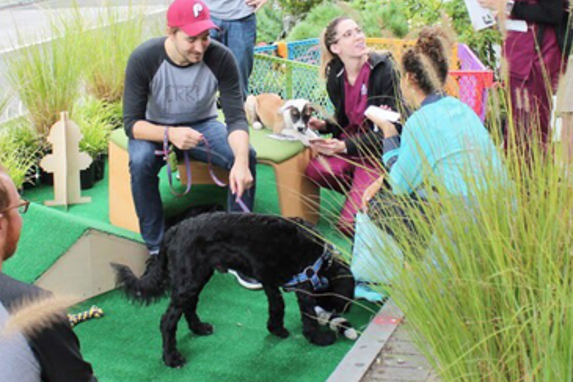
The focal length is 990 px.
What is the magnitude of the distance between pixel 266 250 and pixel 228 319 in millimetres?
621

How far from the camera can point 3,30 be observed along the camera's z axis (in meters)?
12.4

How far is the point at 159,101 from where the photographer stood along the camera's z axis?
483cm

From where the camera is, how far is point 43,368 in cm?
230

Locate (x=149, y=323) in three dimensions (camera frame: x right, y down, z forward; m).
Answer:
(-0.60, 0.58, 4.36)

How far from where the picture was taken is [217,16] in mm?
5829

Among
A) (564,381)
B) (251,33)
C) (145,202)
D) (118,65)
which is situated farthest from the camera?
(118,65)

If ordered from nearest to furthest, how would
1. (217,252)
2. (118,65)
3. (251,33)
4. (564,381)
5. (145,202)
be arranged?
1. (564,381)
2. (217,252)
3. (145,202)
4. (251,33)
5. (118,65)

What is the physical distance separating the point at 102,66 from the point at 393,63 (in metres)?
2.74

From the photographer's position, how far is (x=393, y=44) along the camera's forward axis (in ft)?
19.2

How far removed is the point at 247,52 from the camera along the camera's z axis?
19.7 feet

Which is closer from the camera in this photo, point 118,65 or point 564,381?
point 564,381

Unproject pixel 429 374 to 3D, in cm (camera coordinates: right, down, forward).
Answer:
(44, 57, 312)

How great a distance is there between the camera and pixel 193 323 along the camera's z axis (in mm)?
4160

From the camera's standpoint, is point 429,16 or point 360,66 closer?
point 360,66

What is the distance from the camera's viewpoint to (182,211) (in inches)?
202

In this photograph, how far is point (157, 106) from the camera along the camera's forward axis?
4.84m

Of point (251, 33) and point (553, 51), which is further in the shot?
point (251, 33)

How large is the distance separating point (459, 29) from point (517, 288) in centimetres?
549

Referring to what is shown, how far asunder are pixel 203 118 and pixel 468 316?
2702mm

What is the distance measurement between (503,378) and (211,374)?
1688 millimetres

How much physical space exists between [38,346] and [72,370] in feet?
0.39

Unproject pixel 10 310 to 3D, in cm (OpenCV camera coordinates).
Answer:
(-61, 26, 218)
